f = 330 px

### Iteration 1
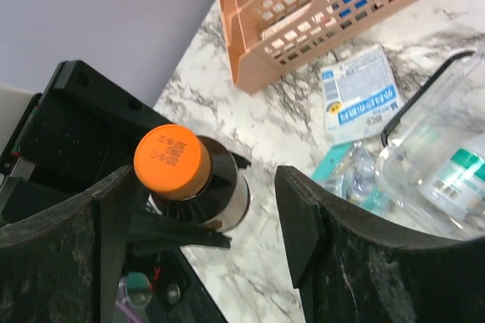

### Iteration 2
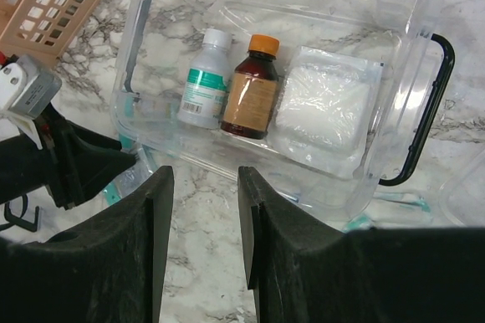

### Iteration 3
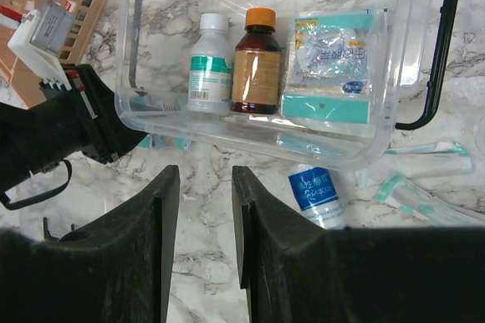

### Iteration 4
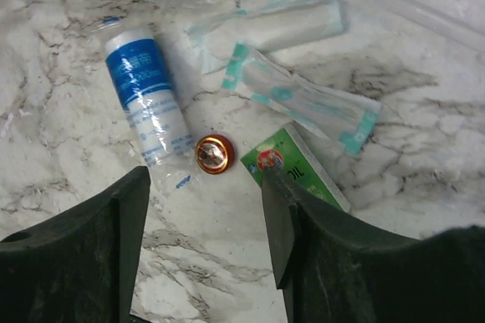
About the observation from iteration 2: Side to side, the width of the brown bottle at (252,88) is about 4.5 centimeters.
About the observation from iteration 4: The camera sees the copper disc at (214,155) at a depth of 21.1 centimeters.
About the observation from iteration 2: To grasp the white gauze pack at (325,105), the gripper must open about 8.5 centimeters.
